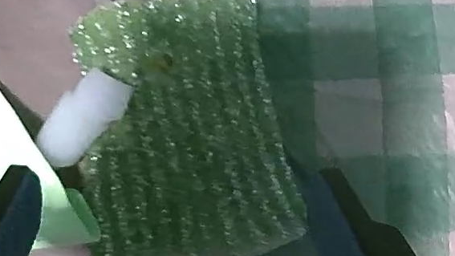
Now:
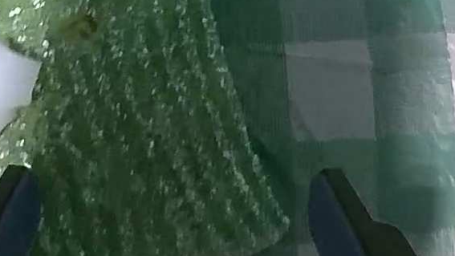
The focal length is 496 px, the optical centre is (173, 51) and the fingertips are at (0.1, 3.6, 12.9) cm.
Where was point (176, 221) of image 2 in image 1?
[225, 214]
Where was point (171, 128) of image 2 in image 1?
[225, 143]
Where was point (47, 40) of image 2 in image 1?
[135, 72]
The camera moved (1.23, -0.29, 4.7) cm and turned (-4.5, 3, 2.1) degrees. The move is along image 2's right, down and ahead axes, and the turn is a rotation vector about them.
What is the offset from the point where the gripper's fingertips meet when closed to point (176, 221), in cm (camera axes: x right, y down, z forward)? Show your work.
In image 1: (225, 214)
Lens distortion: small
Without the rotation = (225, 214) rotated by (4.5, -3, -2.1) degrees = (203, 170)
Disparity in y = 170 - 221 = -51 px
Pixels from centre = 170 - 51 = 119 px
Depth = (focal length · move down - pixels from centre · move ahead) / disparity = (496 · (-0.29) - 119 · 4.7) / (-51) = (-143.84 - 559.3) / (-51) = -703.14 / (-51) = 13.8 cm
Right of the camera ≈ 0.1 cm
Down from the camera ≈ 4.9 cm
From the fingertips = (right, down, depth) - fingertips = (0.1, 4.9, 13.8) - (0.1, 3.6, 12.9) = (0.0, 1.3, 0.9) cm
Between the fingers? maybe
